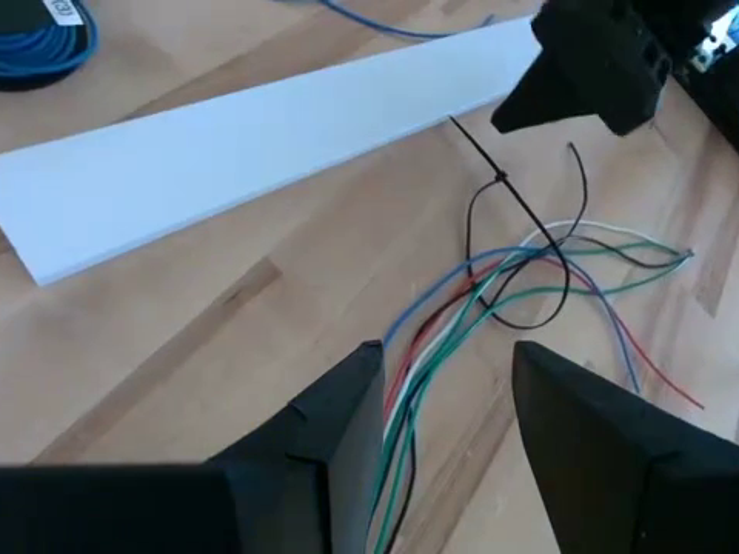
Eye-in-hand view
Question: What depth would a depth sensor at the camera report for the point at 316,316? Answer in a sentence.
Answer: The camera sees the point at 316,316 at a depth of 236 millimetres.

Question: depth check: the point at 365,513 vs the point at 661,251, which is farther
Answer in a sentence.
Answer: Measured from the camera, the farther of the point at 365,513 and the point at 661,251 is the point at 661,251.

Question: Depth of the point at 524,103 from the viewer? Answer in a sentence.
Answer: The distance between the camera and the point at 524,103 comes out to 258 millimetres.

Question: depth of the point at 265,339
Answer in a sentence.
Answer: The camera depth at the point at 265,339 is 223 millimetres.

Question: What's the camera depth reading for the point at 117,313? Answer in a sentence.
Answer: The point at 117,313 has a depth from the camera of 204 millimetres.

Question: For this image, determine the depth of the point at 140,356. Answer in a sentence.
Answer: The camera depth at the point at 140,356 is 202 millimetres.

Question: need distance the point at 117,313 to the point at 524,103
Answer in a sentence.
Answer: The Euclidean distance from the point at 117,313 to the point at 524,103 measures 216 millimetres.

